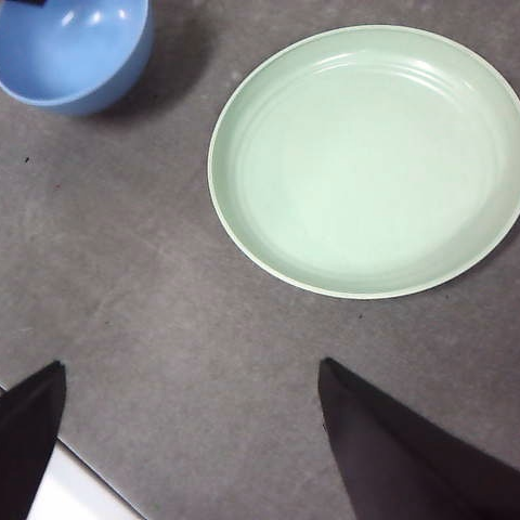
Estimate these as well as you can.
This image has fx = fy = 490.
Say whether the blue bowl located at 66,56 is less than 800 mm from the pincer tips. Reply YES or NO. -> YES
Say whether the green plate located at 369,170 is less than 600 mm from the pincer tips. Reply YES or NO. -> YES
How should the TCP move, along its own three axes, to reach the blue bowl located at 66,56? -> 111 mm to the left, 81 mm up, 365 mm forward
